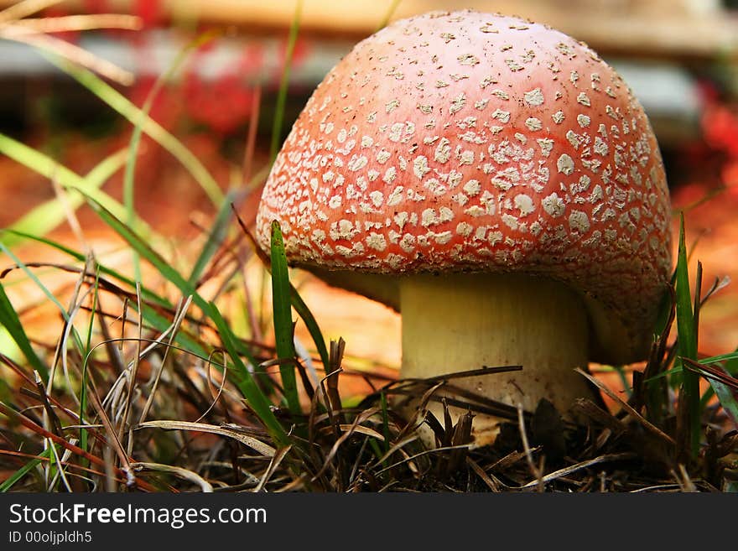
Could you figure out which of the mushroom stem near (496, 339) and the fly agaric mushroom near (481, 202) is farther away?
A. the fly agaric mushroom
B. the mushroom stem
B. the mushroom stem
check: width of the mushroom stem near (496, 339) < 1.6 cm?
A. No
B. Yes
A. No
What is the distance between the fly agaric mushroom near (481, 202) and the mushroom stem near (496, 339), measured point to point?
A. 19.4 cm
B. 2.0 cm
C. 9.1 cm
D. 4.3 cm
D. 4.3 cm
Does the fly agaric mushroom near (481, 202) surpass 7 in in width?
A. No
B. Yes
A. No
